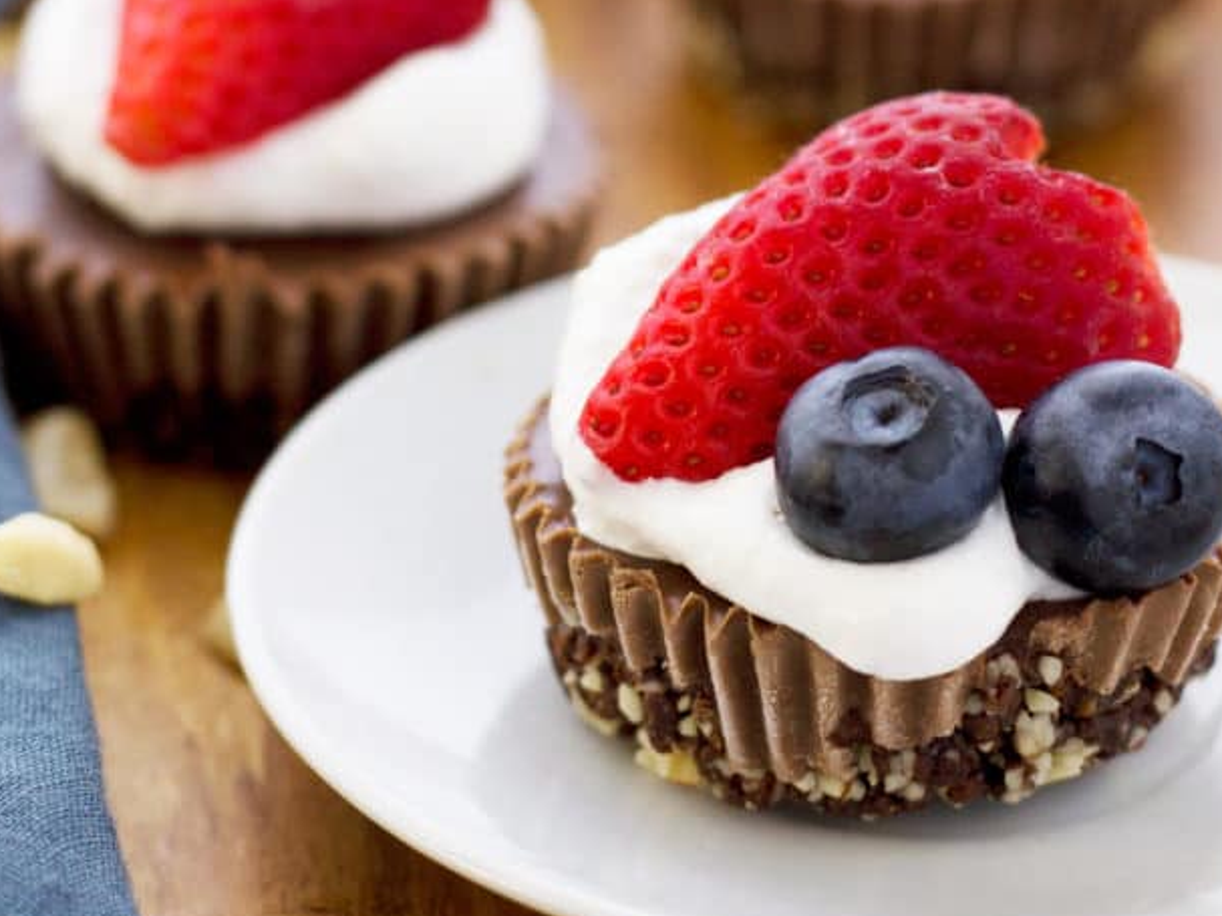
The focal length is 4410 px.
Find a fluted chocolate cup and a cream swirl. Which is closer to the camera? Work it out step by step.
Fluted chocolate cup: pixel (840, 713), depth: about 29.3 cm
Cream swirl: pixel (307, 160), depth: about 35.4 cm
Compare the depths: 29.3 < 35.4
Closer: fluted chocolate cup
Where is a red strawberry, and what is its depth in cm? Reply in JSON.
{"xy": [882, 280], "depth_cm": 29.6}
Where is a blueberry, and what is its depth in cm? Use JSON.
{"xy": [886, 455], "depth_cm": 28.2}
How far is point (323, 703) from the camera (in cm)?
30.6
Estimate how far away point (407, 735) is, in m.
0.307
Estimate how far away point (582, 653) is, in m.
0.307
